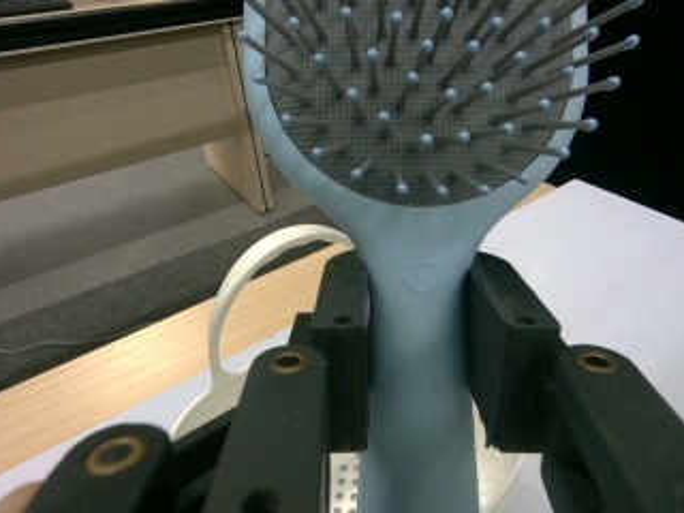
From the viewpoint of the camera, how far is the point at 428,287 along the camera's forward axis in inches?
3.58

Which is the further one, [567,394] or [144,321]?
[144,321]

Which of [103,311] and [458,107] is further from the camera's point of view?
[103,311]

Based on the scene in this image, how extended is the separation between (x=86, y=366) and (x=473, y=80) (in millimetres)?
406

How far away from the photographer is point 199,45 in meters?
1.405

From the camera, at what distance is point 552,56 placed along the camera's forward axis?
0.078m

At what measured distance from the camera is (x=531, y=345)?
0.073m

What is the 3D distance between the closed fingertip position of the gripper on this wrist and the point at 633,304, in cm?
34.1

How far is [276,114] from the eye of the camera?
0.088m

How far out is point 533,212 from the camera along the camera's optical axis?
485mm

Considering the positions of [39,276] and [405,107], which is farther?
[39,276]

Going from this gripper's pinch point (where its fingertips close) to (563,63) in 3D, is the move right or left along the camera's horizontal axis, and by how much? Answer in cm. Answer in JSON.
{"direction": "right", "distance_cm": 2.2}

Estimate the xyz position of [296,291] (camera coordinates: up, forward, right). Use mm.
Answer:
(-34, 448, -43)

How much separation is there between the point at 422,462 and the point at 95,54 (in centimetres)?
148.8

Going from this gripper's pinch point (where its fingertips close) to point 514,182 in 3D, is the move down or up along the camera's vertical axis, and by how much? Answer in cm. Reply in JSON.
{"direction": "up", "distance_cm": 2.2}

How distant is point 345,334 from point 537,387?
0.034 meters

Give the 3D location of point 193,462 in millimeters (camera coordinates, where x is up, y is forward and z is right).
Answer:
(-30, 68, -21)

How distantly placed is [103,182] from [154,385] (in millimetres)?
2037

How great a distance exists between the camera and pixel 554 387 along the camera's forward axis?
0.070 m

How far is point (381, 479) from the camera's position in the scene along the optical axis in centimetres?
9.5

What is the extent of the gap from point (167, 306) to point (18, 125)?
619 mm

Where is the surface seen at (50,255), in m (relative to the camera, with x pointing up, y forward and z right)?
(0.004, 1.711, -1.027)

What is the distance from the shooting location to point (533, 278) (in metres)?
0.403

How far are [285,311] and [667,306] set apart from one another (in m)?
0.326

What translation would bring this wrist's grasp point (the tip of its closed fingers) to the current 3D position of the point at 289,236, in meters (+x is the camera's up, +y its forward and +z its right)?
(0.016, 0.086, -0.040)

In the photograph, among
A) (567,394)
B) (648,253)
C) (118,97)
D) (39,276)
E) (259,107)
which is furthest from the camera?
(39,276)

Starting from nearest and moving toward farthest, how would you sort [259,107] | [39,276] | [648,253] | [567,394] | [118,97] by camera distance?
[567,394] < [259,107] < [648,253] < [118,97] < [39,276]
